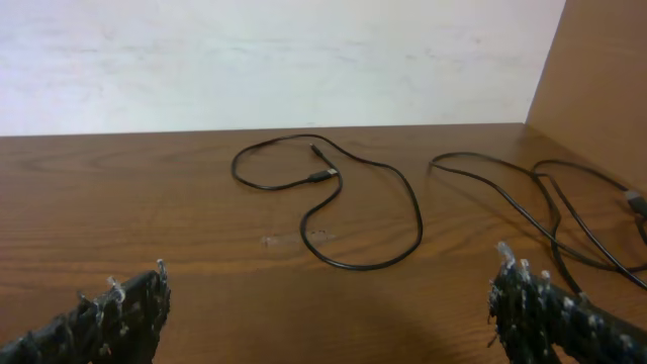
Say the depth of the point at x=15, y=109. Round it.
53 cm.
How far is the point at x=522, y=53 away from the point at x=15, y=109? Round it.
88 cm.
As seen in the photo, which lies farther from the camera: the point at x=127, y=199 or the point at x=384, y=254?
The point at x=127, y=199.
